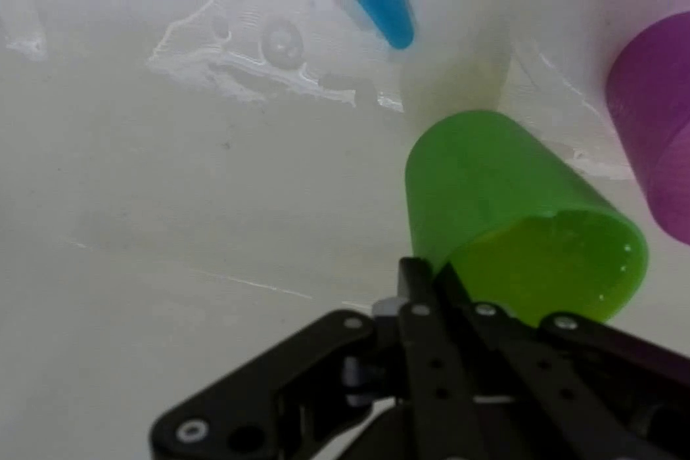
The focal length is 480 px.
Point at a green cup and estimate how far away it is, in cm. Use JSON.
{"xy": [502, 181], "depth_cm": 16.1}
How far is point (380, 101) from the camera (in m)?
0.24
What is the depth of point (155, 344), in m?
0.31
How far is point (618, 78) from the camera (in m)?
0.22
